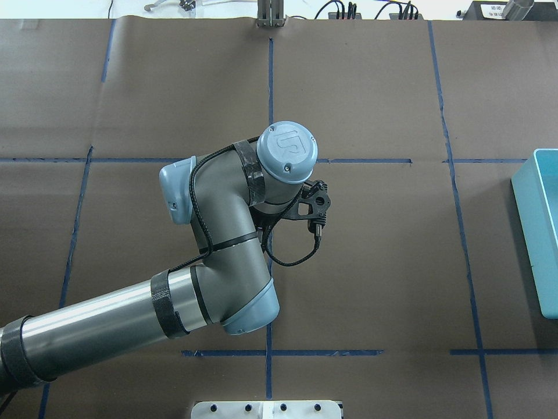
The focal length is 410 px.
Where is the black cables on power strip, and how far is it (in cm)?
(411, 13), 112.9 cm
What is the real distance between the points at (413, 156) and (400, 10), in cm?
49.2
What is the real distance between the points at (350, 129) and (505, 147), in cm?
35.0
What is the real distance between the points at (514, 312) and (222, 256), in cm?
62.6
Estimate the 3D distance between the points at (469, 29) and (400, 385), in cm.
87.1
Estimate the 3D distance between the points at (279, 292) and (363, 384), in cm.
22.5
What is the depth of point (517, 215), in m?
0.854
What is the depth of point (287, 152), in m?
0.487
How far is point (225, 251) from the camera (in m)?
0.477
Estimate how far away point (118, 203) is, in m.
0.858
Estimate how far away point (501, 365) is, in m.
0.754
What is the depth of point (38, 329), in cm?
45.3
